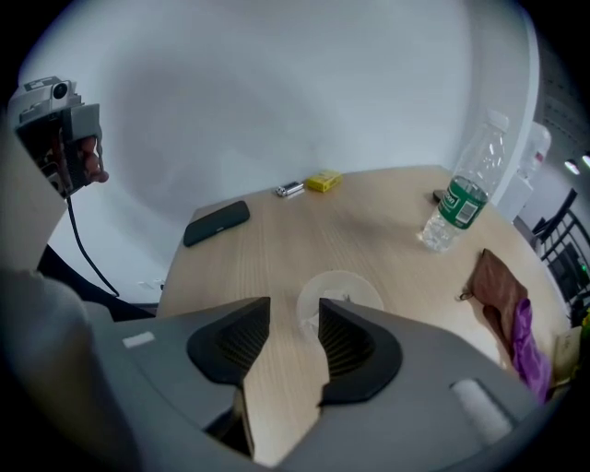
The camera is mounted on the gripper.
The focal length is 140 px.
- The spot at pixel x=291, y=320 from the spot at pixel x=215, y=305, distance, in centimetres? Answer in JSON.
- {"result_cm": 12.0}
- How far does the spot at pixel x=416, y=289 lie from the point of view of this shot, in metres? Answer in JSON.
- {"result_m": 0.155}
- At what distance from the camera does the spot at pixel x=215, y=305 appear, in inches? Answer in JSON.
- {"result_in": 7.2}
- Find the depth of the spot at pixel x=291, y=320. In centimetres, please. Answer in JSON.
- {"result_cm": 16.1}
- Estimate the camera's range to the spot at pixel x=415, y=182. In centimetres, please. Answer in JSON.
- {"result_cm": 34.1}
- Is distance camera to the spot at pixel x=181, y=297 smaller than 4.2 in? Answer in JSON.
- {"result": false}
